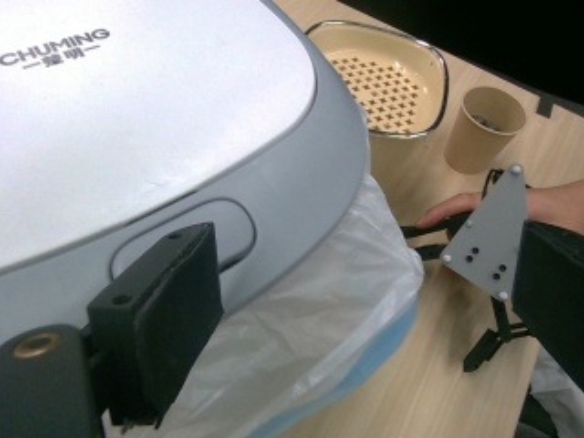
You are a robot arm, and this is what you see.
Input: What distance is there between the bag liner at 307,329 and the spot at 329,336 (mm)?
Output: 10 mm
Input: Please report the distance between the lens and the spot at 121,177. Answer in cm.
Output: 12.6 cm
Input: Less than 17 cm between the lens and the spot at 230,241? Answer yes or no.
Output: yes
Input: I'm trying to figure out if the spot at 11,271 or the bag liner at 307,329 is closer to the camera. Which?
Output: the spot at 11,271
